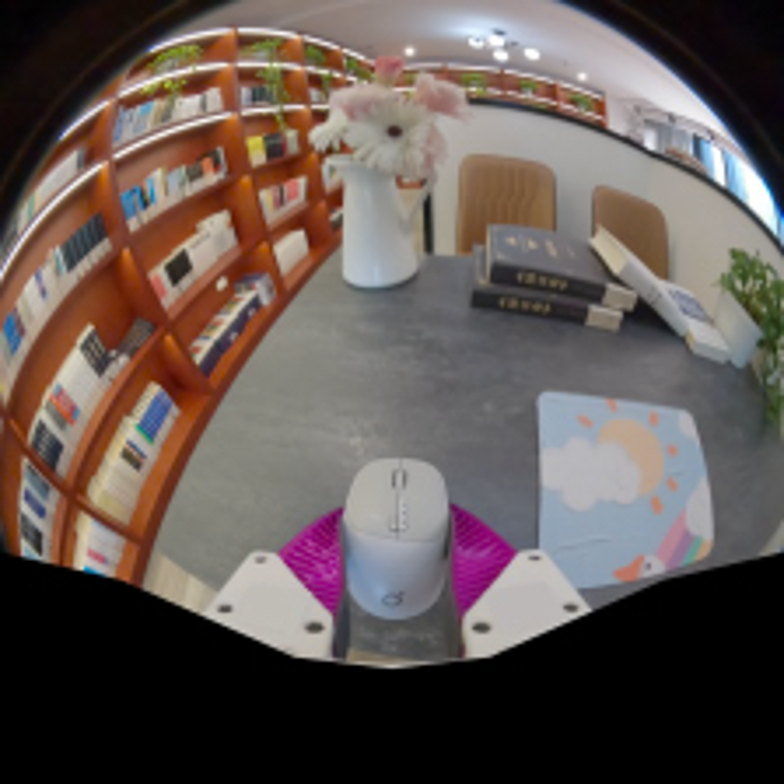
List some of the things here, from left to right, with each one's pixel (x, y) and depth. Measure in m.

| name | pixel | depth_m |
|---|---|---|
| white vase | [379, 250] | 0.426 |
| brown chair | [491, 187] | 0.972 |
| black hardcover book | [516, 253] | 0.383 |
| black hardcover book | [540, 302] | 0.373 |

